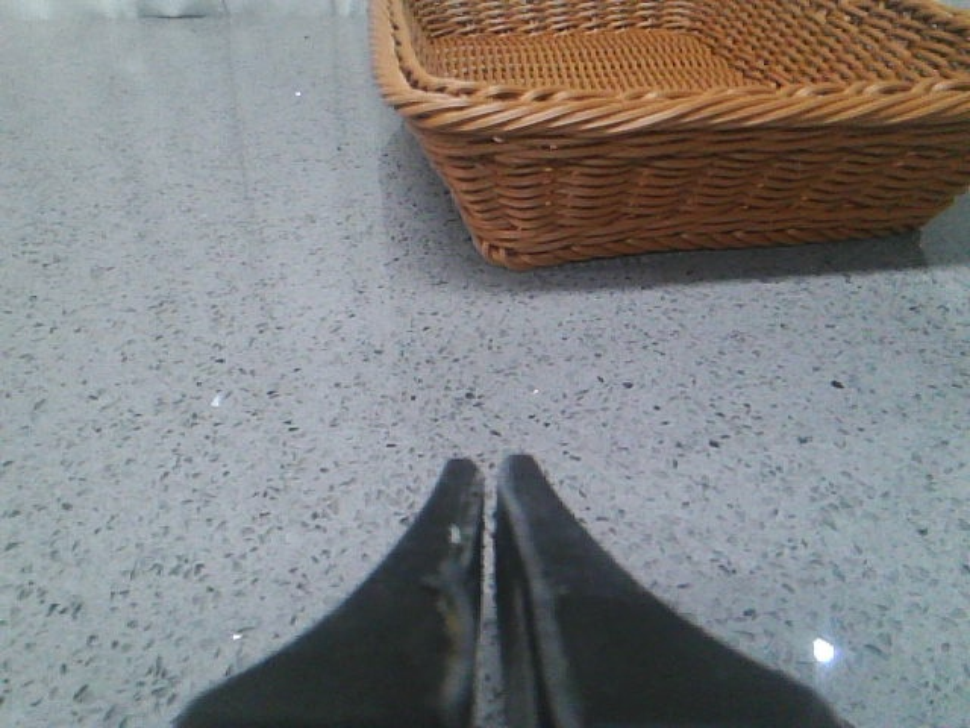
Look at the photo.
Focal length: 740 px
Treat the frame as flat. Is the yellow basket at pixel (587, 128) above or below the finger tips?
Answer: In the frame, the yellow basket at pixel (587, 128) is above the finger tips.
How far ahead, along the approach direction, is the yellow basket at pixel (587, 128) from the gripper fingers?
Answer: About 11.3cm, forward only.
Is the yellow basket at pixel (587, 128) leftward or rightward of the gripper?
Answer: Right.
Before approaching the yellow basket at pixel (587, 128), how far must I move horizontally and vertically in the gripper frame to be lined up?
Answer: You'd move 3.0cm to the right and 5.3cm up.
